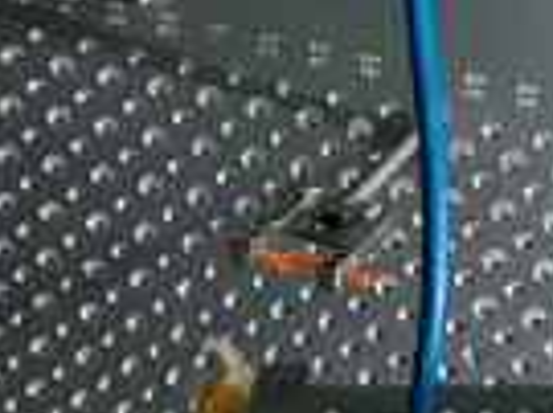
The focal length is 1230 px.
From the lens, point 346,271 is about three hundred eighteen millimetres away.
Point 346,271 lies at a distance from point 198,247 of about one hundred ninety-one millimetres.
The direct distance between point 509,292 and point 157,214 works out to one hundred forty-four millimetres.
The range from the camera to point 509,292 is four hundred seventy-one millimetres.
